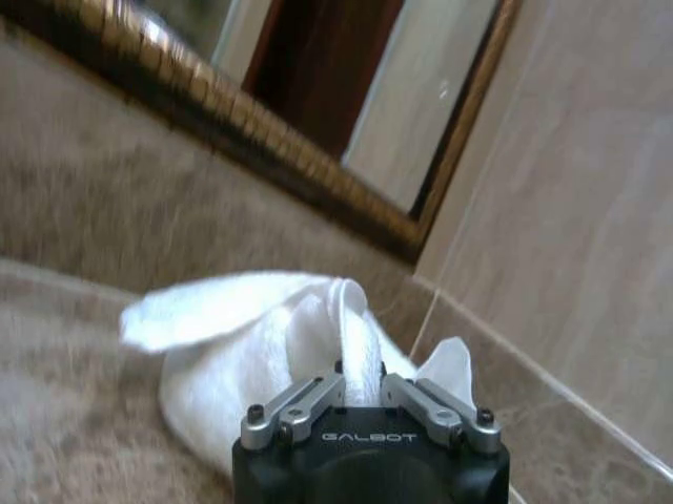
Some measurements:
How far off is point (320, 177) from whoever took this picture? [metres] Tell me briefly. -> In this image, the depth of point (320, 177) is roughly 0.380 m.
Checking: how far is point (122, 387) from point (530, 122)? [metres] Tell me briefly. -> In the real scene, point (122, 387) and point (530, 122) are separated by 0.589 m, point to point.
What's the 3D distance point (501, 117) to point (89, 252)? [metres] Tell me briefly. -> In the real scene, point (501, 117) and point (89, 252) are separated by 0.585 m, point to point.
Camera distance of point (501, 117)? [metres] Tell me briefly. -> Relative to the camera, point (501, 117) sits at a depth of 0.574 m.
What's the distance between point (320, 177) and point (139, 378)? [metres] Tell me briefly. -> Between point (320, 177) and point (139, 378), the distance is 0.229 m.
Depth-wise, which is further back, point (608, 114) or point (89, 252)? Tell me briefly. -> Of the two, point (608, 114) and point (89, 252), the farther is point (608, 114).
